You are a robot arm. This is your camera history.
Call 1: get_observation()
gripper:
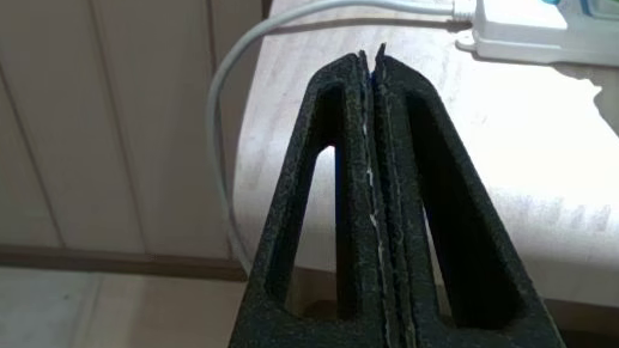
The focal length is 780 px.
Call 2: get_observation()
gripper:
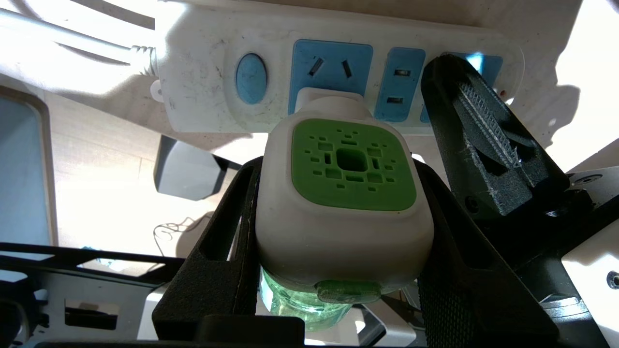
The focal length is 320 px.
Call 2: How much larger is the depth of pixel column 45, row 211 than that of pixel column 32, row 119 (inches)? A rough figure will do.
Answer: 9 inches.
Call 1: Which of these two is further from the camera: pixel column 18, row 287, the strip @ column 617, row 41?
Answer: Pixel column 18, row 287.
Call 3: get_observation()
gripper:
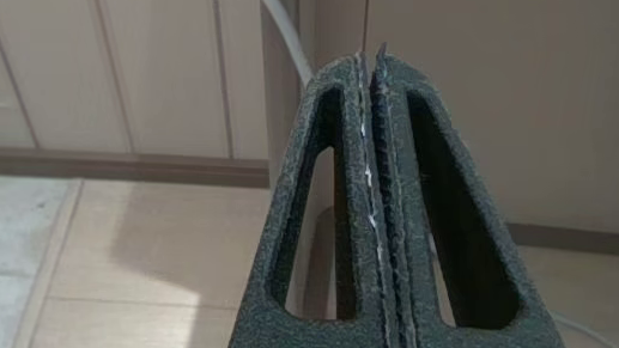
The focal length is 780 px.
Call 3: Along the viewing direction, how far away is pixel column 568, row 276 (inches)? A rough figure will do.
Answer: 36 inches.
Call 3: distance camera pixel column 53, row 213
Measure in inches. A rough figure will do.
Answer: 38 inches.
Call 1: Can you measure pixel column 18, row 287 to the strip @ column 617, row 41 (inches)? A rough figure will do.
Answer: 39 inches.
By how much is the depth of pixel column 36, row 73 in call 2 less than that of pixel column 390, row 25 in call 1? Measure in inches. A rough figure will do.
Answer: 10 inches.
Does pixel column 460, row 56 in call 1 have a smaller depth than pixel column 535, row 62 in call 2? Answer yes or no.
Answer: No.
